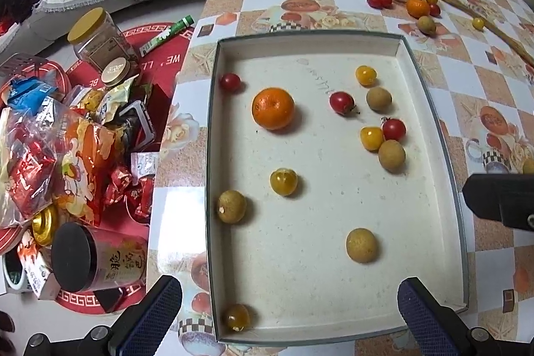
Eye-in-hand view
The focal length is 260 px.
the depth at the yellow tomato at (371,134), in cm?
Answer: 21.6
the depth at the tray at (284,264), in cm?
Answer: 21.5
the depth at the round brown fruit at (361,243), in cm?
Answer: 19.5
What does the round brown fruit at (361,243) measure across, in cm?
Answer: 2.6
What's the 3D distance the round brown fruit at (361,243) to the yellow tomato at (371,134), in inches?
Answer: 3.7
